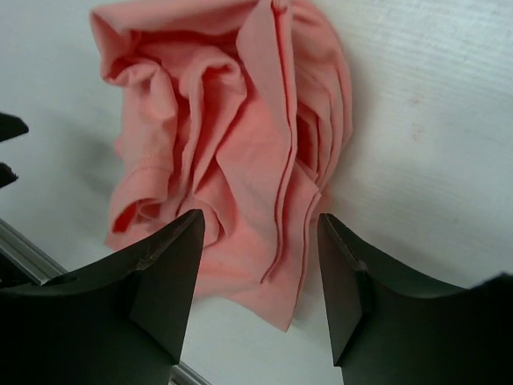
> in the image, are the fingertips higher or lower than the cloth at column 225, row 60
lower
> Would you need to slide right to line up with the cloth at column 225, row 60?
nope
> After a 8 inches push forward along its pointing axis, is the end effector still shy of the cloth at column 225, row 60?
nope
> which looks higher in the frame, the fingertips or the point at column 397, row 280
the fingertips
